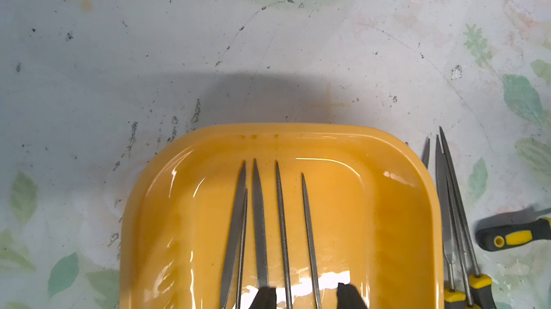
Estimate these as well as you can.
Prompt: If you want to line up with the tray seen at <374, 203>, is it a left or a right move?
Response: right

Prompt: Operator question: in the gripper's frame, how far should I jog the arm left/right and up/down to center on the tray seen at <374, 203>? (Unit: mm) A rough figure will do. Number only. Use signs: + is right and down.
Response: (52, 54)

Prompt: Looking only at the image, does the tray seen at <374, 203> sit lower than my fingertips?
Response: no

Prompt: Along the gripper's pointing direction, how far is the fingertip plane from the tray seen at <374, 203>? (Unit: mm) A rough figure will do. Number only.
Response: 105

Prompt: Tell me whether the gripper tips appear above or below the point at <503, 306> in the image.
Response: above

